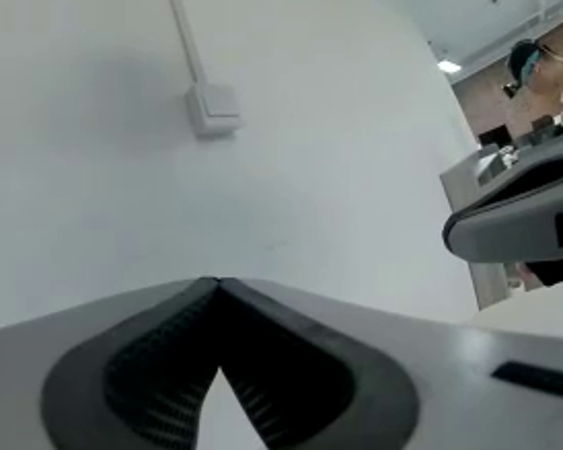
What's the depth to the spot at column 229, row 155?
It's 524 millimetres away.
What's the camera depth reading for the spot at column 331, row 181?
It's about 713 millimetres away.
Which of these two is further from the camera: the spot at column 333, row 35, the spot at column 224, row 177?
The spot at column 333, row 35, by depth.
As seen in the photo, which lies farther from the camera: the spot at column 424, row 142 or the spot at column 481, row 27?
The spot at column 481, row 27 is more distant.
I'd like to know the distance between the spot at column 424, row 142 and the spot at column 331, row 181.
Approximately 689 millimetres.
